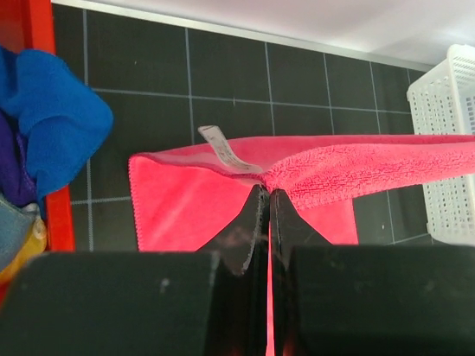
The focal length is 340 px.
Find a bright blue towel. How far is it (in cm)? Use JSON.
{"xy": [65, 122], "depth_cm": 23.8}
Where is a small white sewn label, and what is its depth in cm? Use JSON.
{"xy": [238, 165], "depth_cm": 16.7}
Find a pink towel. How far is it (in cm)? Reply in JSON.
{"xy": [188, 195], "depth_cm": 36.5}
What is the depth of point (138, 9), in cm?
37.0
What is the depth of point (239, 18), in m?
0.418
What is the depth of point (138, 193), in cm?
33.7
